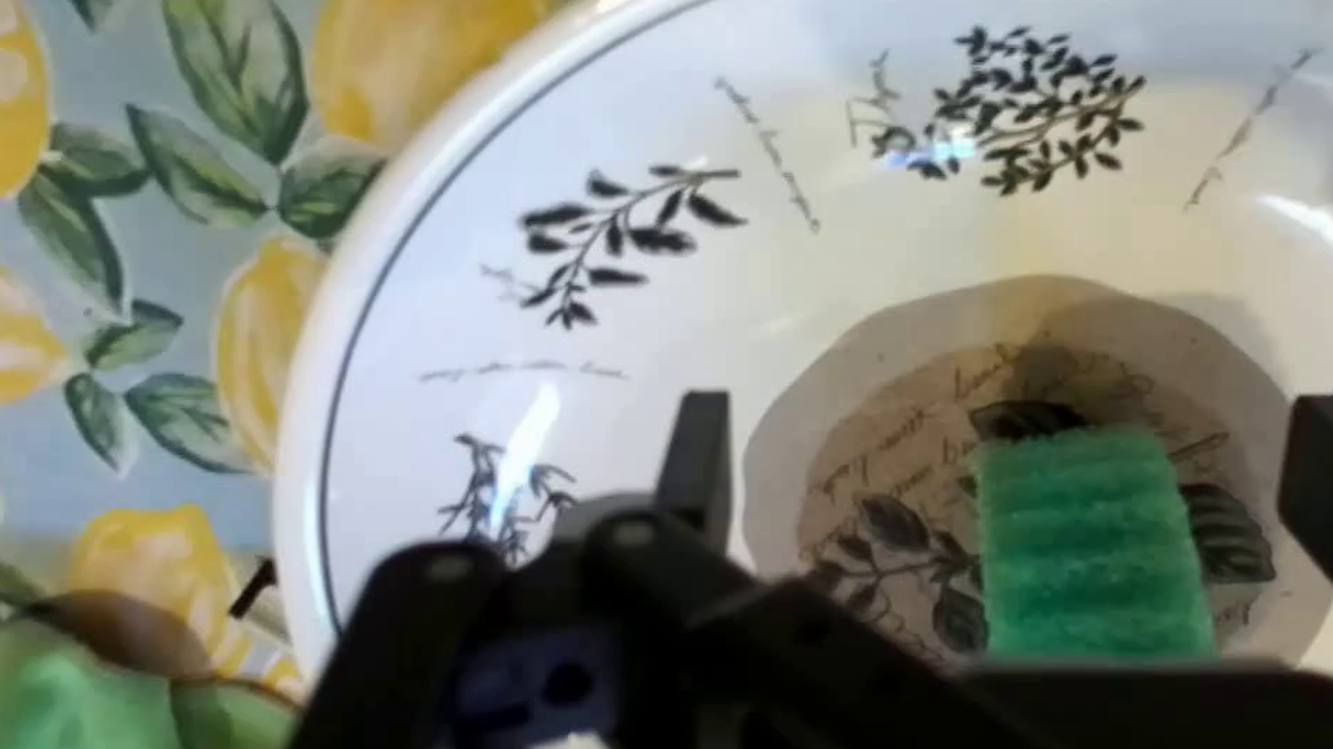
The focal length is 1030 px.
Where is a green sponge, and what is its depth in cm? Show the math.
Pixel: (1094, 583)
Edge pixels: (982, 554), (1193, 539)
Size in the image = sqrt((1193 - 982)^2 + (554 - 539)^2) = 212 px
Real size ≈ 4.4 cm
Depth = focal length * real size / size in the image = 1030 * 4.4 / 212 = 21.4 cm
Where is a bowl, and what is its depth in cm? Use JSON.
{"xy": [1032, 147], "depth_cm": 22.5}
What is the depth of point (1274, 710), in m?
0.090
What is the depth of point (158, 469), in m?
0.326
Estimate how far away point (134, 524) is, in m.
0.336
